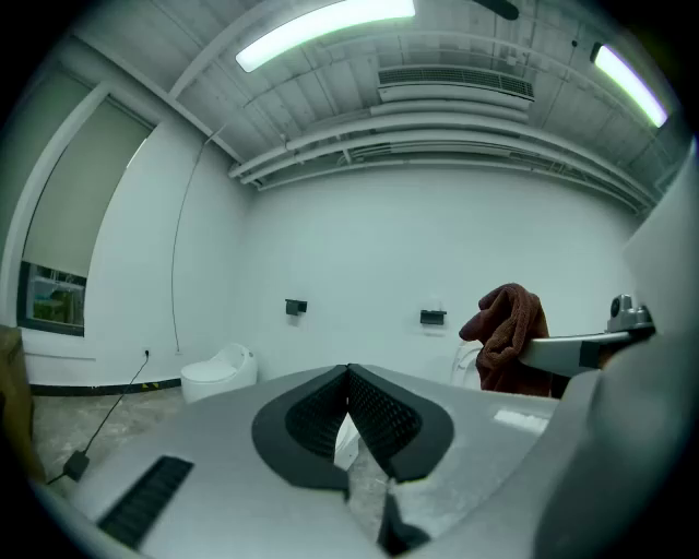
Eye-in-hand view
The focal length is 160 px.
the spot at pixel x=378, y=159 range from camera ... 1.5 meters
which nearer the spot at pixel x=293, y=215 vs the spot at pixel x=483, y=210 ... The spot at pixel x=483, y=210
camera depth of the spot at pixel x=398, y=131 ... 1.2 meters
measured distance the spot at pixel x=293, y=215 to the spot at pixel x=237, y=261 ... 1.0 meters
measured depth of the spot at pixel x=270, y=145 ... 1.7 meters
